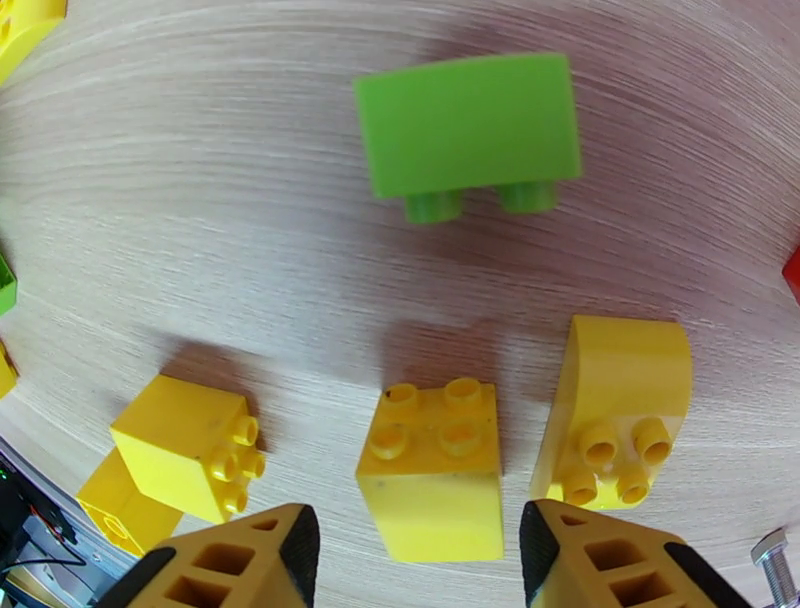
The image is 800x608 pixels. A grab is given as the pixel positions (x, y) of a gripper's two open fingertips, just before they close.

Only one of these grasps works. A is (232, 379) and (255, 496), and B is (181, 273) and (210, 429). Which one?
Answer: A

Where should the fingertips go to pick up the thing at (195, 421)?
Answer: [[156, 363], [254, 489]]

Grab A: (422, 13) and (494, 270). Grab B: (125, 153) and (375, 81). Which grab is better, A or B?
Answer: A

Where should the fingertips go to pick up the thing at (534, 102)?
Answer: [[454, 24], [485, 251]]

